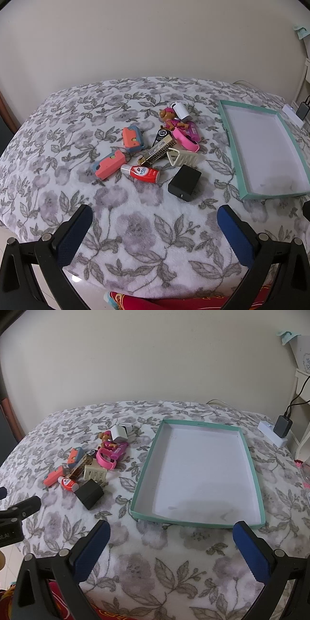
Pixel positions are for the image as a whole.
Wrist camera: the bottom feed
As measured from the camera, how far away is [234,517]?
0.23m

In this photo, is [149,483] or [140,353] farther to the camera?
[140,353]

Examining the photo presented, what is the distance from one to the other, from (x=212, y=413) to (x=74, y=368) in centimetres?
76.2

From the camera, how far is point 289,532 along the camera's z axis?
178 mm

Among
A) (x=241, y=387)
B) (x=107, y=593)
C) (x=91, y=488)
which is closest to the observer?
(x=107, y=593)

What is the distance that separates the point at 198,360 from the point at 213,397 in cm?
17.8

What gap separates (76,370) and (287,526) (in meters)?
1.05

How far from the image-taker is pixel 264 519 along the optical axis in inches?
7.41

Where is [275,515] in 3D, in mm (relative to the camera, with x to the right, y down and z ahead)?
(241, 98, 213)

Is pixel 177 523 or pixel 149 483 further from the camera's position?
pixel 149 483

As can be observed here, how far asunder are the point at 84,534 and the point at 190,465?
0.874ft

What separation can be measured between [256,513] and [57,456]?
22.49 inches

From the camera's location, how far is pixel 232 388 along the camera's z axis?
507mm

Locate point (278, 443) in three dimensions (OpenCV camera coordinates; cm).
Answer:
(39.2, -8.1, 34.7)

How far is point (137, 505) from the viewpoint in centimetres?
26.4

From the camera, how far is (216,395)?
551 millimetres

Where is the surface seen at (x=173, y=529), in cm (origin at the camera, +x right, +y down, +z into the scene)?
(2.9, 10.8, 23.0)

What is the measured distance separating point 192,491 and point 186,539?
3.82 inches

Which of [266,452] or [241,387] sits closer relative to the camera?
[266,452]

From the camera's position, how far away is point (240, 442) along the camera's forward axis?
1.183 feet

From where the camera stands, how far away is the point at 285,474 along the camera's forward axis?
278mm

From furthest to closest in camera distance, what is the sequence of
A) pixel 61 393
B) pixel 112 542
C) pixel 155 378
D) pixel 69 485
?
1. pixel 61 393
2. pixel 155 378
3. pixel 69 485
4. pixel 112 542

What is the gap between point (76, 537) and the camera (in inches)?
9.11
